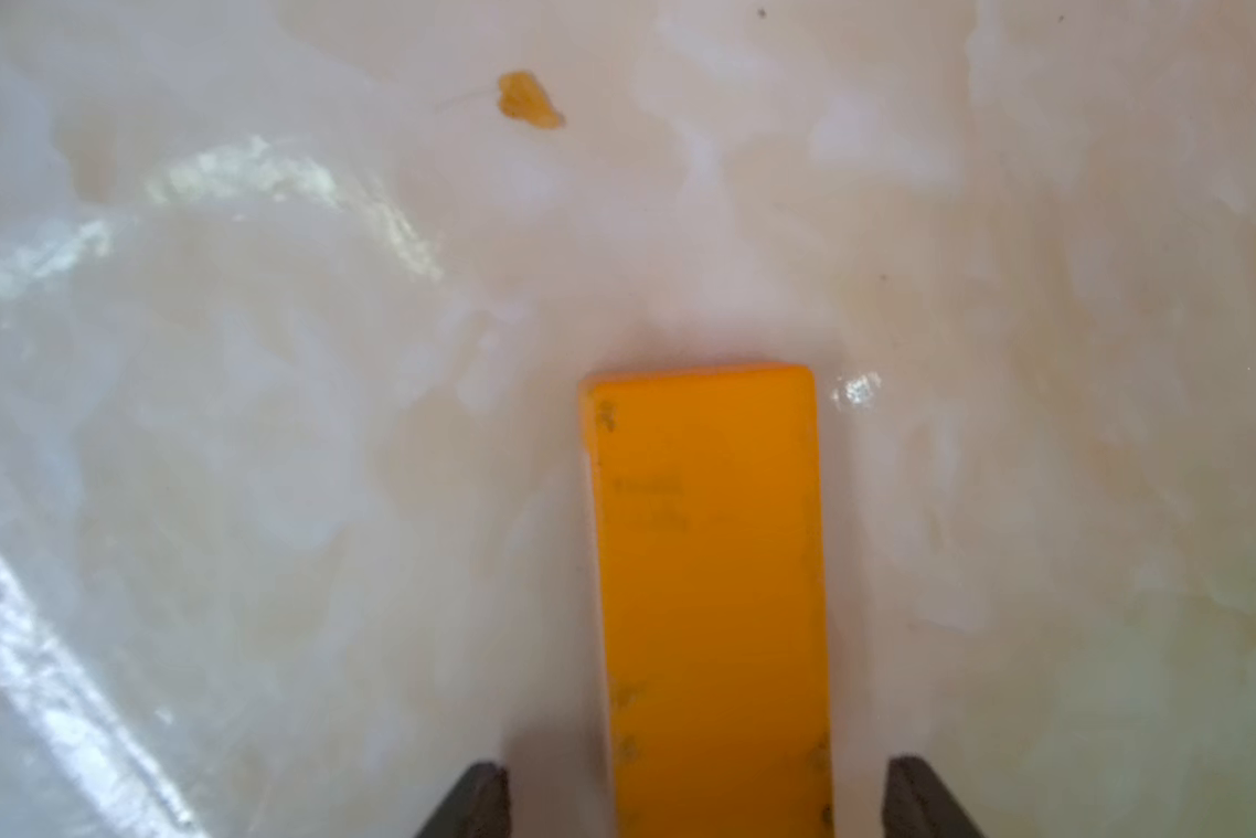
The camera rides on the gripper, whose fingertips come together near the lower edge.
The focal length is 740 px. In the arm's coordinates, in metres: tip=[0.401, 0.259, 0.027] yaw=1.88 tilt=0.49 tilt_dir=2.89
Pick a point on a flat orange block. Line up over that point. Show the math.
Flat orange block: at (714, 660)
Going straight down, the gripper lands at: (685, 816)
Error right in the image ~ 0.003 m
Error up in the image ~ 0.019 m
Image right, in the arm's axes = (cos(yaw), sin(yaw)) = (cos(1.88), sin(1.88)) = (-0.304, 0.953)
Image up, in the arm's axes = (-sin(yaw), cos(yaw)) = (-0.953, -0.304)
Move = error right * image right + error up * image up = 0.003 * (-0.304, 0.953) + 0.019 * (-0.953, -0.304) = (-0.019, -0.003) m
Target = tip + move = (0.401, 0.259) + (-0.019, -0.003) = (0.382, 0.256) m
Distance to move = sqrt((-0.019)**2 + (-0.003)**2) = 0.019 m
Already lined up (within 0.02 m)? 0.019 < 0.02, so yes
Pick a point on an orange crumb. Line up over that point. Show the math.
Orange crumb: at (530, 101)
Going straight down, the gripper lands at: (685, 816)
Error right in the image ~ -0.018 m
Error up in the image ~ 0.085 m
Image right, in the arm's axes = (cos(yaw), sin(yaw)) = (cos(1.88), sin(1.88)) = (-0.304, 0.953)
Image up, in the arm's axes = (-sin(yaw), cos(yaw)) = (-0.953, -0.304)
Move = error right * image right + error up * image up = -0.018 * (-0.304, 0.953) + 0.085 * (-0.953, -0.304) = (-0.076, -0.043) m
Target = tip + move = (0.401, 0.259) + (-0.076, -0.043) = (0.325, 0.216) m
Distance to move = sqrt((-0.076)**2 + (-0.043)**2) = 0.087 m
Already lined up (within 0.02 m)? 0.087 >= 0.02, so no
